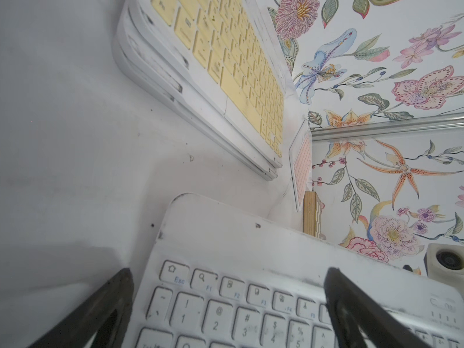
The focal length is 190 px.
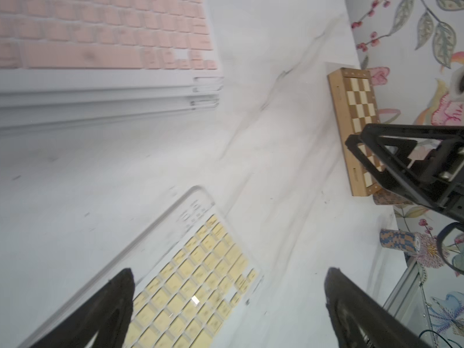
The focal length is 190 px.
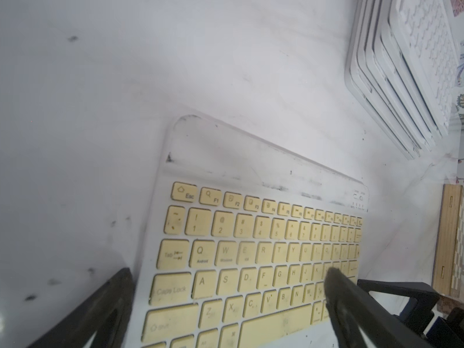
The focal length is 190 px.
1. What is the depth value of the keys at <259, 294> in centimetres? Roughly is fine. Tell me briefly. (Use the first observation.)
The keys at <259, 294> sits about 12 cm away.
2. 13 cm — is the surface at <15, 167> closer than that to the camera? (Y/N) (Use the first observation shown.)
Y.
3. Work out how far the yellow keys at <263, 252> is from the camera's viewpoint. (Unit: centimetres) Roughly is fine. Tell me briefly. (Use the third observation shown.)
About 14 cm from the camera.
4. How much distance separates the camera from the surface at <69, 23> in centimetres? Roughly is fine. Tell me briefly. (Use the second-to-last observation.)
Close to 15 cm.
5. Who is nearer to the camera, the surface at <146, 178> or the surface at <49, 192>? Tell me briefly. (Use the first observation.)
The surface at <49, 192>, it seems.
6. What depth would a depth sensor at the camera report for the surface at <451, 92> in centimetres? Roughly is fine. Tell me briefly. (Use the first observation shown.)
Looks like 51 cm.
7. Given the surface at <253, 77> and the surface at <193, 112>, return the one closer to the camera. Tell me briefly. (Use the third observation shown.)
The surface at <193, 112>, it seems.
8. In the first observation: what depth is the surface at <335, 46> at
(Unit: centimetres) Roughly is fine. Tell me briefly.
About 43 cm.
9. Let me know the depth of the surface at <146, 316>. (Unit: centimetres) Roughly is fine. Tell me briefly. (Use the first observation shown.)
Roughly 9 cm.
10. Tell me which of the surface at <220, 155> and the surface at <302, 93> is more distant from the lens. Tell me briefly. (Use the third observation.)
The surface at <302, 93> sits farther back.
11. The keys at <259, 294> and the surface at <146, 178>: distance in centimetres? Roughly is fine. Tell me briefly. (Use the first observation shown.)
Approximately 9 cm.
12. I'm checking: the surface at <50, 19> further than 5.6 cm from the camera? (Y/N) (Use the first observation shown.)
Y.
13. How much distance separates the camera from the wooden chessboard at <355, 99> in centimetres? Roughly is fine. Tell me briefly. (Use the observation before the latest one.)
It's roughly 39 cm from the lens.
